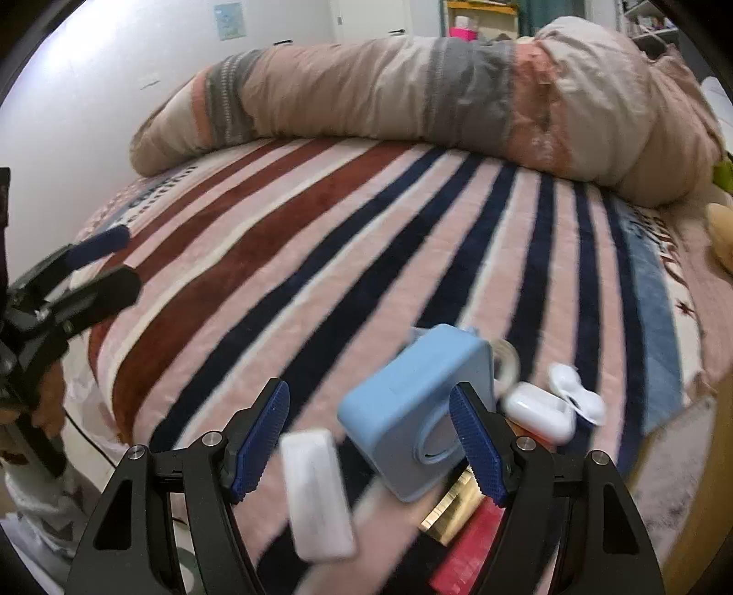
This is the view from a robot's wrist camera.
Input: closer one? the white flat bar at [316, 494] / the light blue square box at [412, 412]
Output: The light blue square box, it seems.
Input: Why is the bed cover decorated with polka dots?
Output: It isn't polka-dotted; the bed cover is mostly striped.
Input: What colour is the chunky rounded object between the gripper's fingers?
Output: It is light blue.
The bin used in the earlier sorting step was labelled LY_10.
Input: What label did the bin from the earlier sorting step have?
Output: LY_10
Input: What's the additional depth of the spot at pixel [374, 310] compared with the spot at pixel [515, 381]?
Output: The spot at pixel [374, 310] sits 56 millimeters further back.
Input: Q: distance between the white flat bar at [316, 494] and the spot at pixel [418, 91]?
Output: About 547 millimeters, straight-line.
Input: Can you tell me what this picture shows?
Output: A black gripper reaches over a bed with a striped cover, where several small objects are lying, with bedding bundled up along the far side and another gripper coming in from the left.
